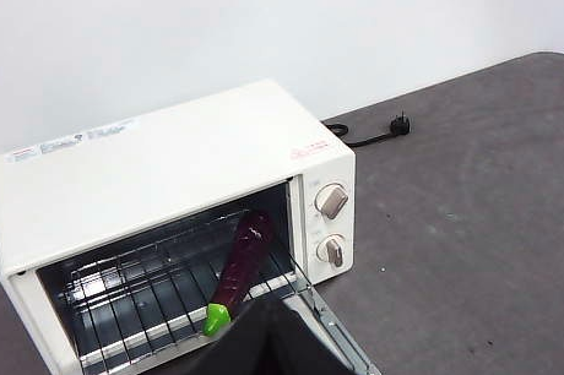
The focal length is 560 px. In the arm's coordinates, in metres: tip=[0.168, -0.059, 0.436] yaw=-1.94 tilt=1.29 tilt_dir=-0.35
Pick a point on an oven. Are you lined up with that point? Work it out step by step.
Oven: at (174, 217)
Spot straight below the gripper: below the image
Offset right in the image ≈ -0.107 m
Offset up in the image ≈ 0.330 m
Image right, in the arm's axes = (cos(yaw), sin(yaw)) = (cos(-1.94), sin(-1.94)) = (-0.361, -0.933)
Image up, in the arm's axes = (-sin(yaw), cos(yaw)) = (0.933, -0.361)
Move = offset right × image right + offset up × image up = -0.107 × (-0.361, -0.933) + 0.330 × (0.933, -0.361) = (0.347, -0.019) m
Goal = tip + move = (0.168, -0.059) + (0.347, -0.019) = (0.515, -0.078) m
Distance to move = √(0.347² + (-0.019)²) = 0.348 m
Lined up (within 0.02 m)? 0.348 ≥ 0.02, so no
